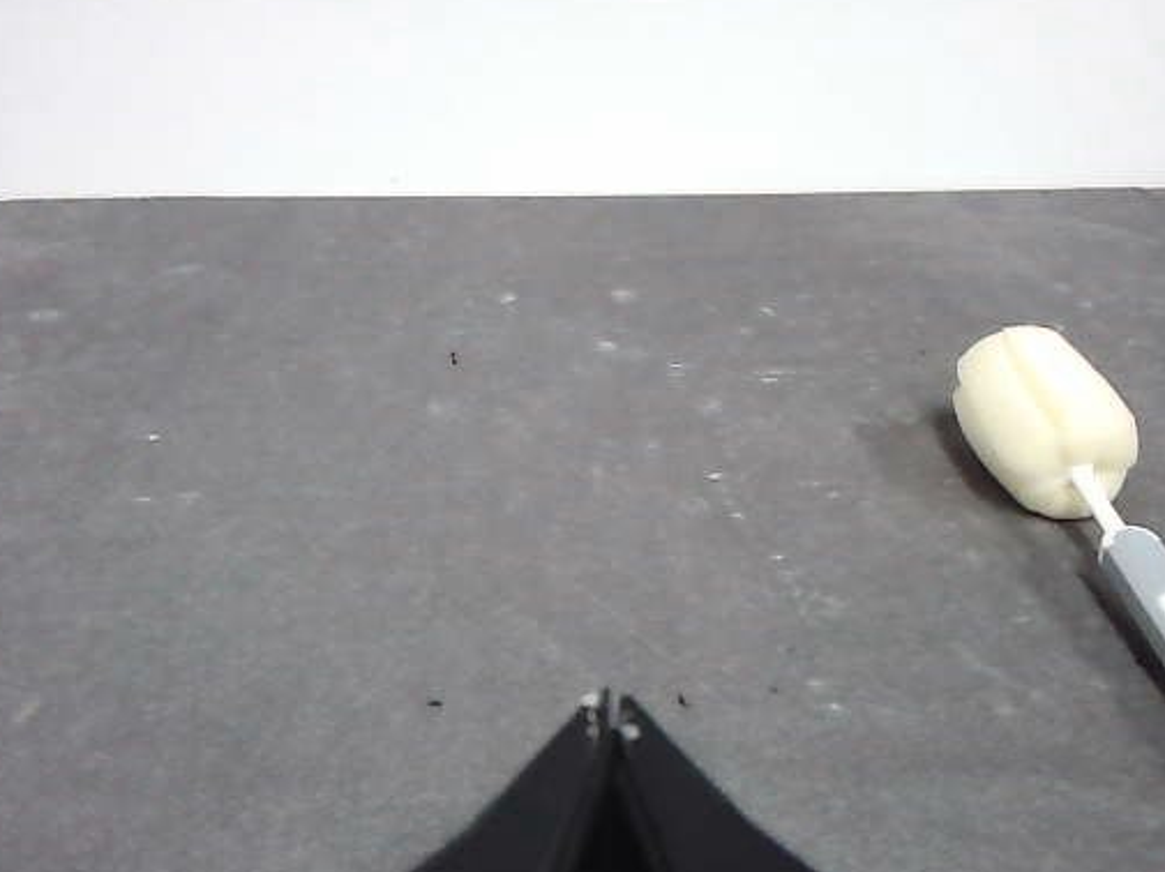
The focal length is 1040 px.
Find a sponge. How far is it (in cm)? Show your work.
Location: (1036, 409)
Edges: (988, 465), (1101, 374)
Size in the image = sqrt((1101 - 988)^2 + (465 - 374)^2) = 145 px
True size ≈ 5.3 cm
Distance from the camera = focal length * true size / size in the image = 1040 * 5.3 / 145 = 38.0 cm
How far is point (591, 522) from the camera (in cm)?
38.7
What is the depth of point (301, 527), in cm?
37.9
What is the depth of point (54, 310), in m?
0.542
